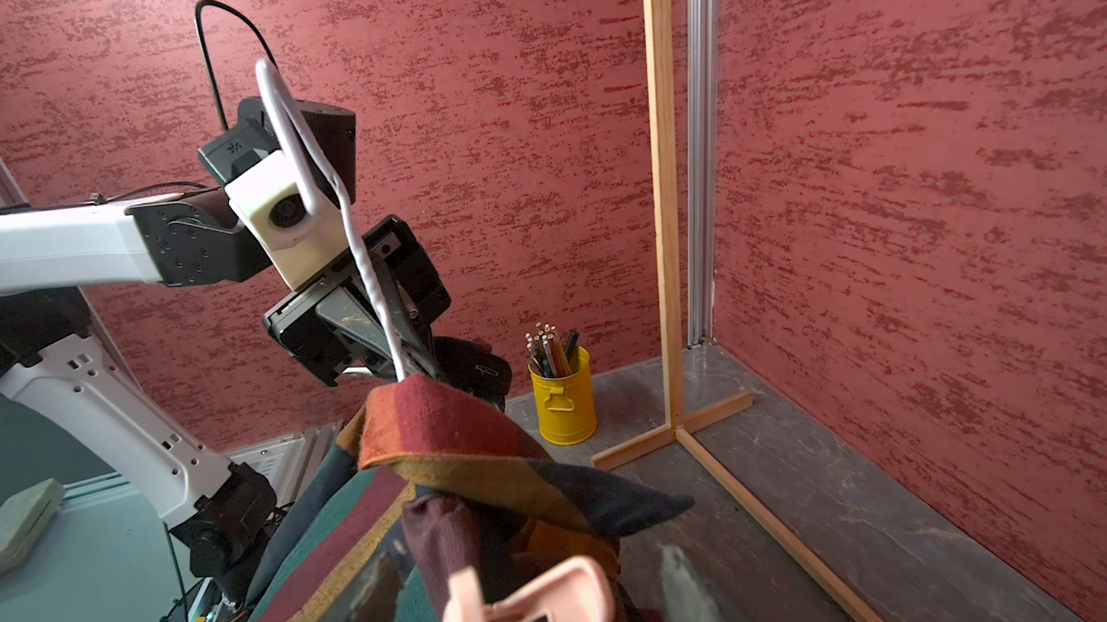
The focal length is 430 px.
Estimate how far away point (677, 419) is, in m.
0.619
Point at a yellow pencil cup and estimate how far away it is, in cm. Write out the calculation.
Location: (564, 395)
Opposite edges: (536, 403), (592, 393)
Span in the image = √((592 − 536)² + (403 − 393)²) = 57 px
Real span ≈ 8.5 cm
Distance = focal length × real span ÷ span in the image = 430 × 8.5 ÷ 57 = 64.1 cm
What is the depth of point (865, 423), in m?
0.558
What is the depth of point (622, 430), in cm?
67.1
